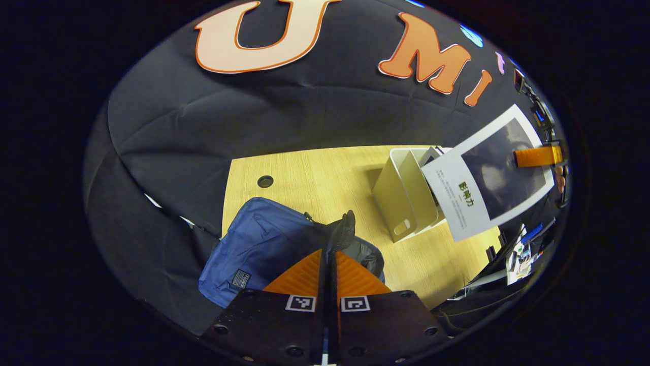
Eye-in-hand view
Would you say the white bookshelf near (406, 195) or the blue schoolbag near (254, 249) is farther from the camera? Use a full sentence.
As for the white bookshelf near (406, 195) and the blue schoolbag near (254, 249), the farther away is the white bookshelf.
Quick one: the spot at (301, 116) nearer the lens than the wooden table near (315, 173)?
yes
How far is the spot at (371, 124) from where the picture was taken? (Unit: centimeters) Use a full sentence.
Seen from the camera, the spot at (371, 124) lies at a depth of 55.8 cm.
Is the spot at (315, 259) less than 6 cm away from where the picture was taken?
no
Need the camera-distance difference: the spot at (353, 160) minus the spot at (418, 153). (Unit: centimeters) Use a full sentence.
The spot at (353, 160) is farther from the camera than the spot at (418, 153) by 20.5 cm.
